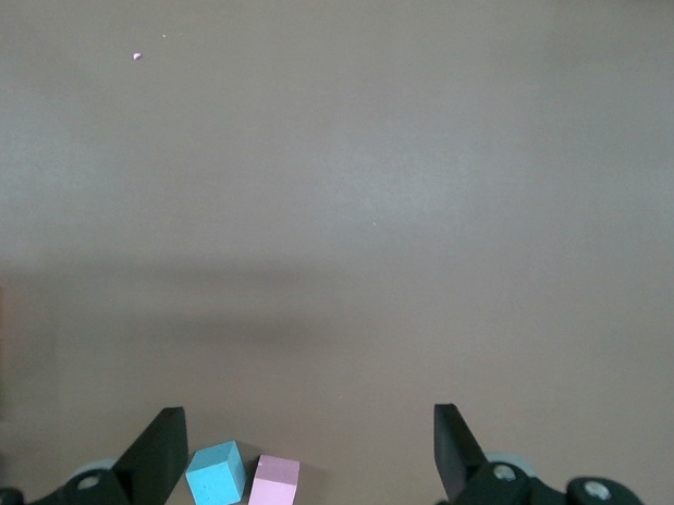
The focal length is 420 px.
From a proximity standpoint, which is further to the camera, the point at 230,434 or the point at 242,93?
the point at 230,434

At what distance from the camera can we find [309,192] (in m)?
0.59

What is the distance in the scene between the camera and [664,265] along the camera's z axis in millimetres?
606

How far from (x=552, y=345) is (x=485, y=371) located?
0.350 feet

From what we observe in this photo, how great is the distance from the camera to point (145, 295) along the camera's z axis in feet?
1.95

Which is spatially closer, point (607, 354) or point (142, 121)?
point (142, 121)

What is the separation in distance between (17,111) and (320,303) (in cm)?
48.9

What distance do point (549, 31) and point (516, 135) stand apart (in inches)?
5.82

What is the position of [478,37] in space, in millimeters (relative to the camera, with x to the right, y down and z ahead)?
(194, -295, 576)

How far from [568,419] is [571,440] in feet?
0.11

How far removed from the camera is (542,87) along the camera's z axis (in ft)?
1.91

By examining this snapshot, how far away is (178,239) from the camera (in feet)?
1.94

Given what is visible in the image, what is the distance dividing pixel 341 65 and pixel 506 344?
1.510ft

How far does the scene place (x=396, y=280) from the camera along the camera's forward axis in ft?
1.97

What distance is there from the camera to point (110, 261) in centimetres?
59.1

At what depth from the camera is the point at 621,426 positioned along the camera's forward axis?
624 mm

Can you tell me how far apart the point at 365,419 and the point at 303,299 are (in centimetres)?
20.1

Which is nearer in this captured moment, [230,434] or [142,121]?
[142,121]

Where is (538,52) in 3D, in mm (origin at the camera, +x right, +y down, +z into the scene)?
(278, -276, 579)

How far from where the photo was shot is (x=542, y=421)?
2.039 feet

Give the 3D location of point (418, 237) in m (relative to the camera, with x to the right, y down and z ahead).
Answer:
(0.115, -0.021, 0.596)
